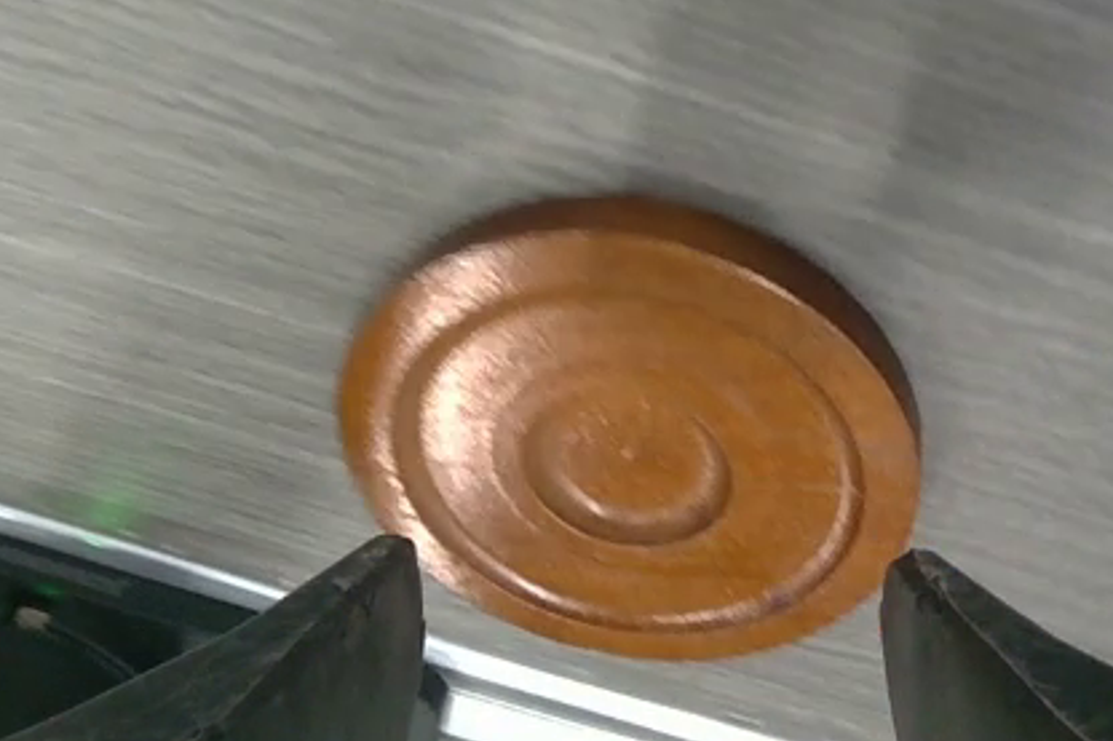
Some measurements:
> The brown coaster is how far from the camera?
around 217 mm
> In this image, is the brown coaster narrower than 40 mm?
no
